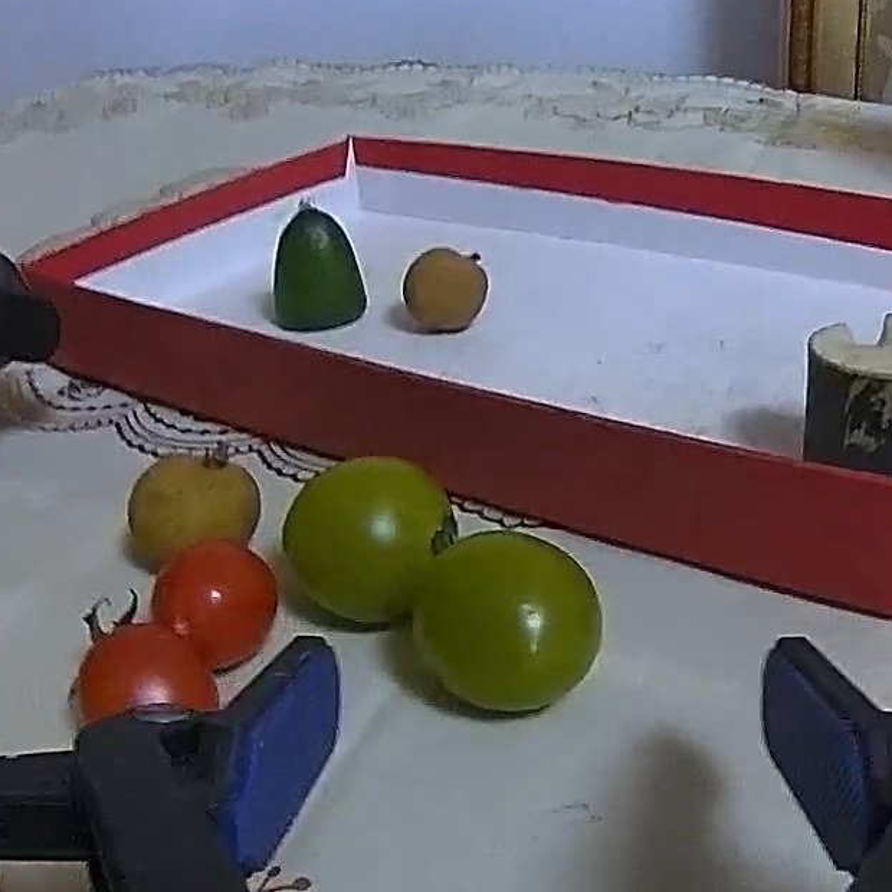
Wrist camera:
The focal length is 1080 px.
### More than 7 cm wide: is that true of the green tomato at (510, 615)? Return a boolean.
false

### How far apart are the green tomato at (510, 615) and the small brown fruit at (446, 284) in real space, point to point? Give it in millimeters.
Around 172 mm, point to point.

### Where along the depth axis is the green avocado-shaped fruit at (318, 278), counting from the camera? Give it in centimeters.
34.3 cm.

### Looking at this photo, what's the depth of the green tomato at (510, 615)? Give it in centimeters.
18.4 cm or so.

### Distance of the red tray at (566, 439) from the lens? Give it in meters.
0.232 m or so.

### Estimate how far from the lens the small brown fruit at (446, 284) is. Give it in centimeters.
Maybe 33.7 cm.

